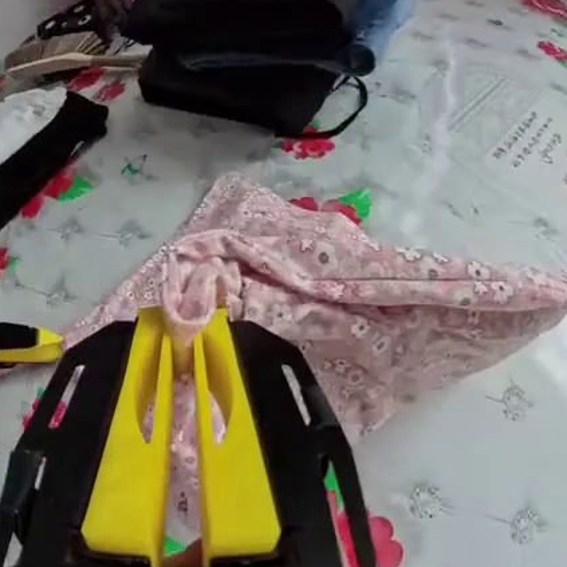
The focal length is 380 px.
> Find out if the point at (408,506) is farther than 0.61m from the camera
No.
> Depth reading at the point at (243,547) (metres)? A rough figure will do. Just the number.
0.06
> How far are the point at (467,471) and the point at (243,547) from each other (metres)? A rough figure will do. Just the number.
0.33
> Is the point at (243,445) at a shallower depth than the point at (467,471)?
Yes.
> is the point at (414,469) behind the point at (323,81) depth-wise
No.
> I'd like the distance from the camera to the point at (51,510). Answer in metres. A rough figure will do. Just the number.
0.05
